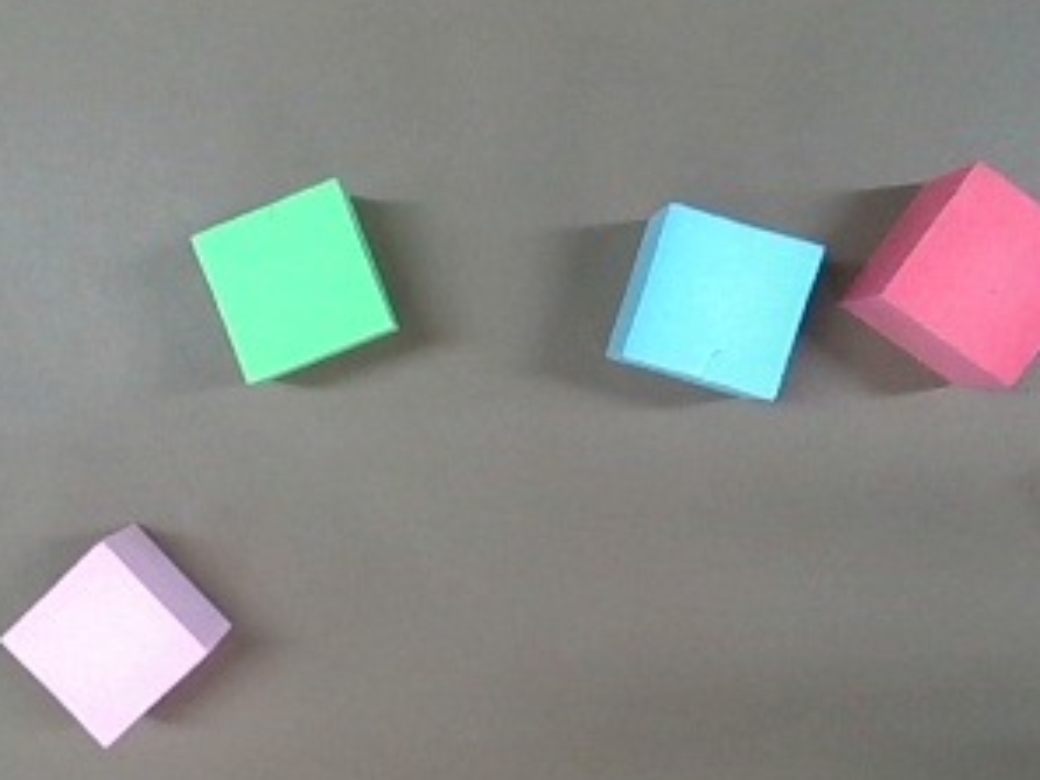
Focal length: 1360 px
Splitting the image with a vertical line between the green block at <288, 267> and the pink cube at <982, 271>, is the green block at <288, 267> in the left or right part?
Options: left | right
left
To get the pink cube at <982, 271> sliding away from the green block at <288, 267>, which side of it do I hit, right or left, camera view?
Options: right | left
left
